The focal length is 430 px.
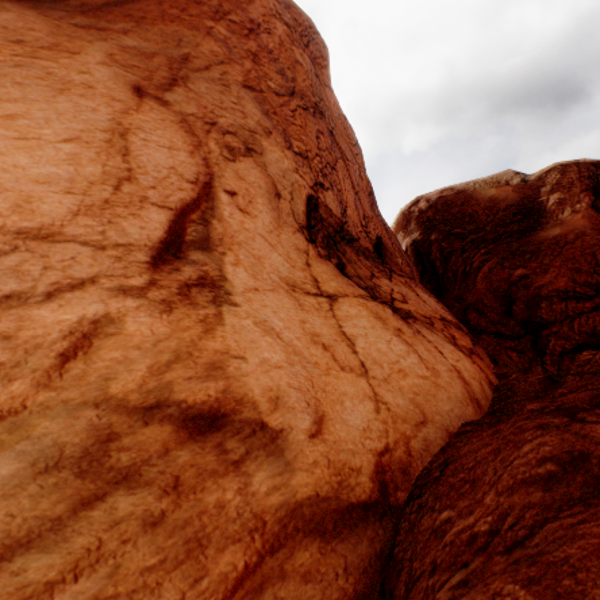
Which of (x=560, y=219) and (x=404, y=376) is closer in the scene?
(x=404, y=376)

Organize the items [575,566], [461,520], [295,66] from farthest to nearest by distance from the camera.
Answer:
[295,66], [461,520], [575,566]

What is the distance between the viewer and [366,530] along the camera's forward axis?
5.06 m

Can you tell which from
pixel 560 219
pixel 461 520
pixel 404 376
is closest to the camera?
pixel 461 520

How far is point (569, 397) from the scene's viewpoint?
213 inches

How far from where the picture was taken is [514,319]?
16.8m

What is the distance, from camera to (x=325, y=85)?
14.1 m

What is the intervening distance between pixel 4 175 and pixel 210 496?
14.9 feet

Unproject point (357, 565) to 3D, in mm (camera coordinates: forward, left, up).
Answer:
(4804, -654, -2935)

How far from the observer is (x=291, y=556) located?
15.1 feet

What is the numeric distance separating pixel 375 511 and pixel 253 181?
559cm

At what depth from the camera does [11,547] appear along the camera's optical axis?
4.05 metres

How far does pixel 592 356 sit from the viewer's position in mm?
6021

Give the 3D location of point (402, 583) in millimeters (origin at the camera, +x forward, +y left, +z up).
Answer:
(4543, -1092, -2984)

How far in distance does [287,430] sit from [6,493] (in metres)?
2.78

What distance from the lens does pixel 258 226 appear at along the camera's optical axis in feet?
24.3

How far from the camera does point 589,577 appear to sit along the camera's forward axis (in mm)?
2868

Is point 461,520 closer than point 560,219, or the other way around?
point 461,520

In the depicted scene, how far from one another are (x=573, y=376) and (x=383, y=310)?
3.20 m

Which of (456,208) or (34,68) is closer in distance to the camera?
(34,68)

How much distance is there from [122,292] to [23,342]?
1.09 metres

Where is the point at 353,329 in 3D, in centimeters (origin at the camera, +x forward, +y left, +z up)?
(692, -88, -46)

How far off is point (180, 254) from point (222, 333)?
4.72 ft
